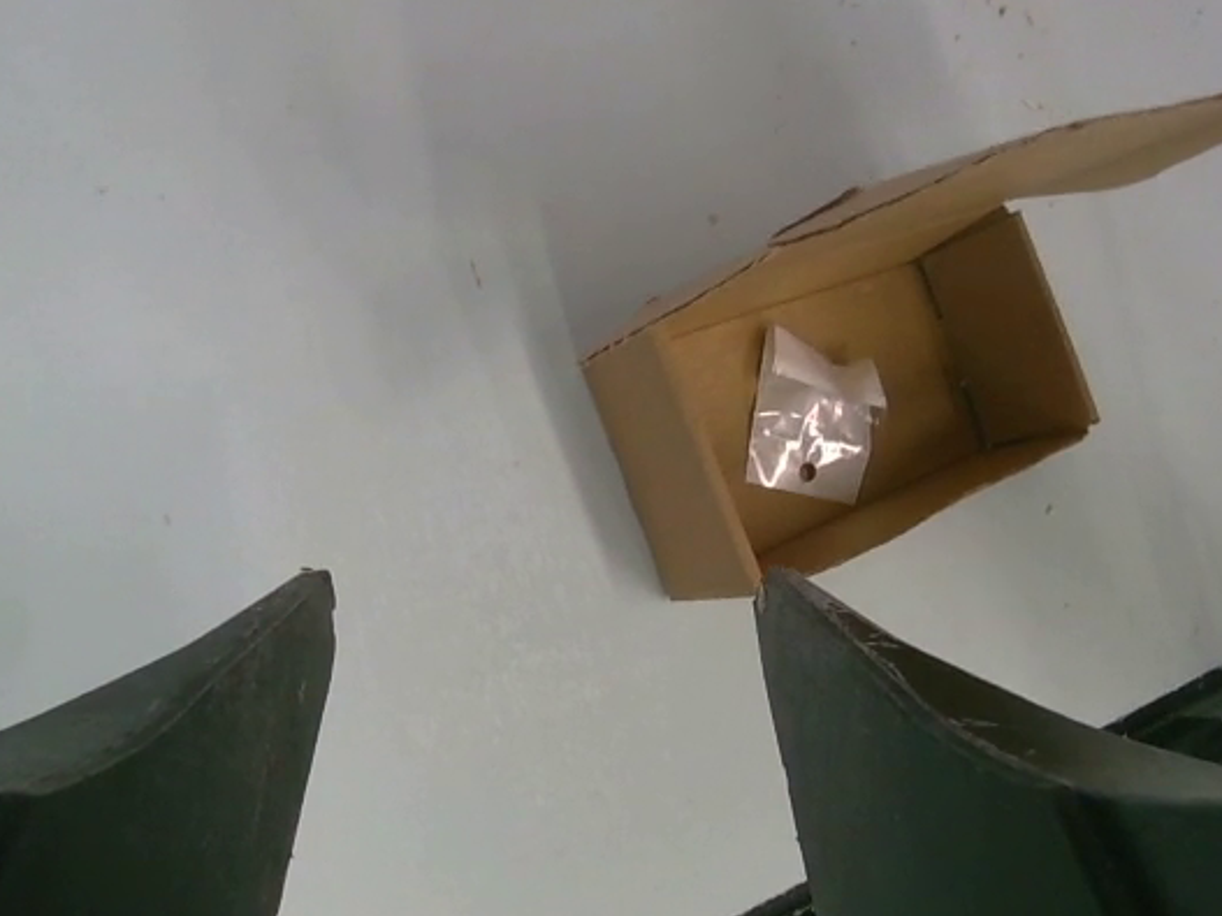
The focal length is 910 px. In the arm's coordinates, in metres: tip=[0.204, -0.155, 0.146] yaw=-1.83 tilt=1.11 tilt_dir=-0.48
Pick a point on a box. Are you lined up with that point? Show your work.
Box: at (912, 272)
Going straight down, the gripper lands at: (362, 594)
Gap right in the picture ≈ 0.235 m
Gap up in the picture ≈ 0.139 m
Picture right, in the arm's axes = (cos(yaw), sin(yaw)) = (cos(-1.83), sin(-1.83)) = (-0.256, -0.967)
Picture up, in the arm's axes = (-sin(yaw), cos(yaw)) = (0.967, -0.256)
Move = gap right × picture right + gap up × picture up = 0.235 × (-0.256, -0.967) + 0.139 × (0.967, -0.256) = (0.074, -0.263) m
Target = tip + move = (0.204, -0.155) + (0.074, -0.263) = (0.278, -0.418) m
Length of the move = √(0.074² + (-0.263)²) = 0.273 m
Lined up (within 0.02 m)? 0.273 ≥ 0.02, so no
